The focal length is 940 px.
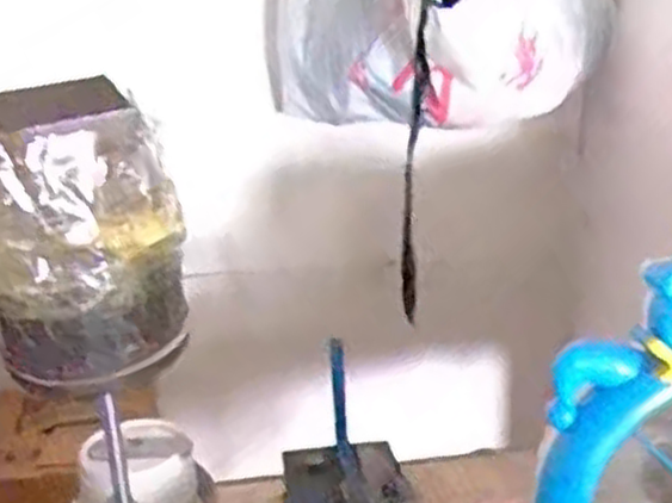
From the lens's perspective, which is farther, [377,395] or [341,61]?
[377,395]

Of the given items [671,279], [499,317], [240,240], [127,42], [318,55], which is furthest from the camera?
[499,317]

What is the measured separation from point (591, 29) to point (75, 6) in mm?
542

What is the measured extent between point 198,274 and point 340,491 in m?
0.486

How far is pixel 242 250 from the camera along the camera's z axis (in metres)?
1.231

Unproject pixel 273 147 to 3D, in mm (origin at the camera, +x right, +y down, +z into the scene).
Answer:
(-75, -125, 1122)

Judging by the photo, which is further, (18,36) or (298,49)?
(298,49)

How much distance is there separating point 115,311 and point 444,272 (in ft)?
3.364

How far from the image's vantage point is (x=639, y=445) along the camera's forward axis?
2.107 ft

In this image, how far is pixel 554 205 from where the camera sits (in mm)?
1268

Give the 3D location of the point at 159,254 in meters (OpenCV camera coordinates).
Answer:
(-0.052, 0.001, 0.272)

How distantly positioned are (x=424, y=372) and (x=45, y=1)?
77.7cm

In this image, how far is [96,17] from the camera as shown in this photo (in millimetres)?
735

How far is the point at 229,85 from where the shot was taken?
40.44 inches

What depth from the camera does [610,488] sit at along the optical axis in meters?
0.657

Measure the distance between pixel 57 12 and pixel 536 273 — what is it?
78.6 cm

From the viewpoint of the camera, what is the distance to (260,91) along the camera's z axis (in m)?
1.150

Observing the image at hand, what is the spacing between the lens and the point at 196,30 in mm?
951

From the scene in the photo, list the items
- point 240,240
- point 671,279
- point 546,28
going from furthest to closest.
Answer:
point 240,240
point 546,28
point 671,279

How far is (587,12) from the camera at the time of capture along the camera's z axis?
0.979 m

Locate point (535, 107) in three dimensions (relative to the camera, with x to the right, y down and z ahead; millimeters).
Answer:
(211, -152, 1001)

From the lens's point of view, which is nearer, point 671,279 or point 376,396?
point 671,279

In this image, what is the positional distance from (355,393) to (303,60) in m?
0.501
